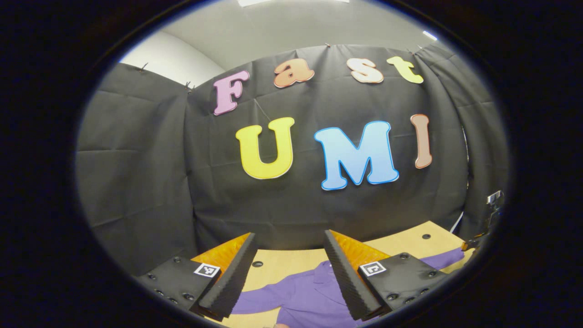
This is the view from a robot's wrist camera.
what depth is the spot at pixel (252,125) at
Use meters.
Answer:
0.798 m.
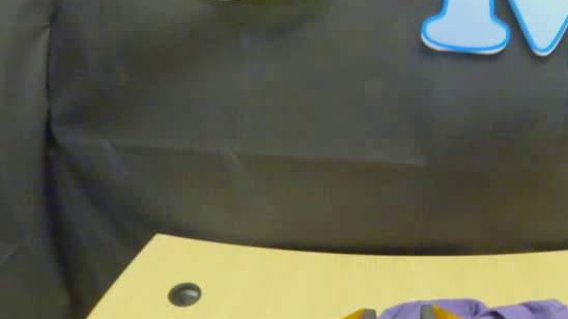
what depth is the spot at pixel (343,29) at
Use meters.
Answer:
0.439 m.
